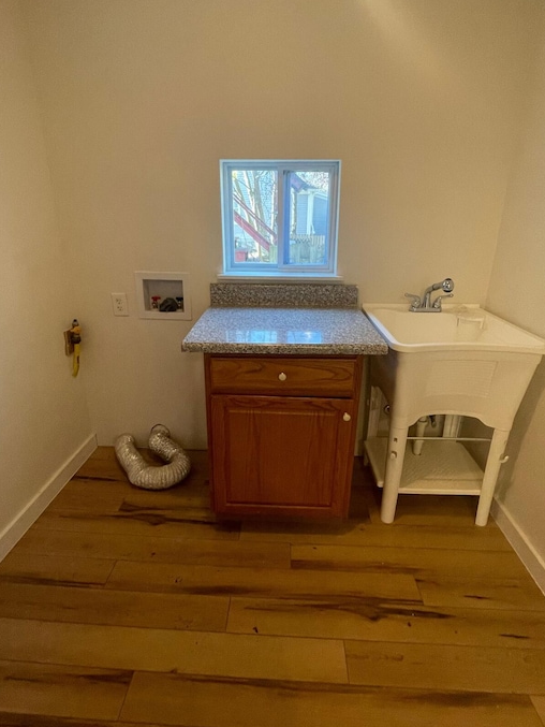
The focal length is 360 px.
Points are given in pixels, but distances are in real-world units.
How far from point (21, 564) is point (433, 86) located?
2.49m

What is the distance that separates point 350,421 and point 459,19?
5.29 feet

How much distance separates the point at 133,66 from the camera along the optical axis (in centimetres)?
139

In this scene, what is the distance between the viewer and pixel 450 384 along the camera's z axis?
4.46ft

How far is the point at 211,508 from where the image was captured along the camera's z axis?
1.56 m

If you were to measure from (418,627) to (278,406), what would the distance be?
841 millimetres

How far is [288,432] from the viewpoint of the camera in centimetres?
135

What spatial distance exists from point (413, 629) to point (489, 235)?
5.18ft

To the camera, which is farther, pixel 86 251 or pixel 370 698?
pixel 86 251

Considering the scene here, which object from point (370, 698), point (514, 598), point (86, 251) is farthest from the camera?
point (86, 251)

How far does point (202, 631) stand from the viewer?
123 cm

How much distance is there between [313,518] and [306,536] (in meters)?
0.11

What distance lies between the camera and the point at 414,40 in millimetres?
1338

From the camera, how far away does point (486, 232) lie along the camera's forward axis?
1.60 meters

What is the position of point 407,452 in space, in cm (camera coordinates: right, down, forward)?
(66, 43, 182)

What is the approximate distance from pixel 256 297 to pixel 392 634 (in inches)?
53.0

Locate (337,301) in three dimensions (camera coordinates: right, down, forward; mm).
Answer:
(309, -303, 1703)

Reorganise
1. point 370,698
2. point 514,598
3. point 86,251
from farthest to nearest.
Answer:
point 86,251
point 514,598
point 370,698

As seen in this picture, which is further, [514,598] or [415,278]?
[415,278]

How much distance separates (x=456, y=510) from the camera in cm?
173

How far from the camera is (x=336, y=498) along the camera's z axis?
1.46m

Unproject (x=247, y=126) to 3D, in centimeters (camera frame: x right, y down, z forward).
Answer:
(-11, -102, 147)

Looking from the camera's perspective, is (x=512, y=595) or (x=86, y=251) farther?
(x=86, y=251)
